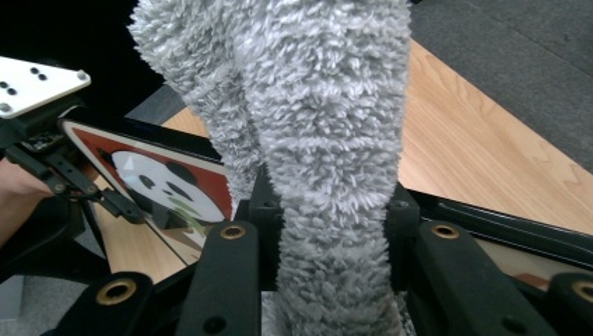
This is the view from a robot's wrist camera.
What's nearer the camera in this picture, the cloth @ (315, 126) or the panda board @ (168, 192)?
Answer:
cloth
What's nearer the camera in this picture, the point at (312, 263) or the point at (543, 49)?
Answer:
point at (312, 263)
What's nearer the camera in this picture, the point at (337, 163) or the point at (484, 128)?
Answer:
point at (337, 163)
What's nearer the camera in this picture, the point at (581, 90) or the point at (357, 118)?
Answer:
point at (357, 118)
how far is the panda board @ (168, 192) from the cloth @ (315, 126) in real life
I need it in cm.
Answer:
15.0
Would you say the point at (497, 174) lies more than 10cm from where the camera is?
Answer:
Yes.
